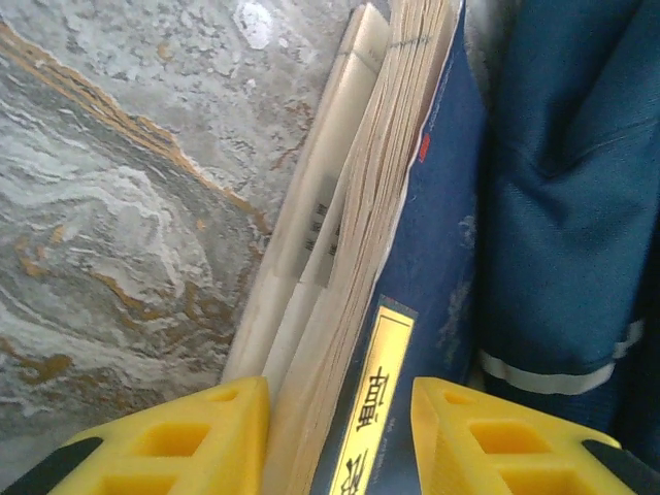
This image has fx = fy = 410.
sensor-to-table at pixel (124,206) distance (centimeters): 8.0
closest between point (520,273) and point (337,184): point (337,184)
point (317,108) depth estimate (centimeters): 11.1
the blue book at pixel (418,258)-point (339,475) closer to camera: point (339,475)
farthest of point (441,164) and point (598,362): point (598,362)
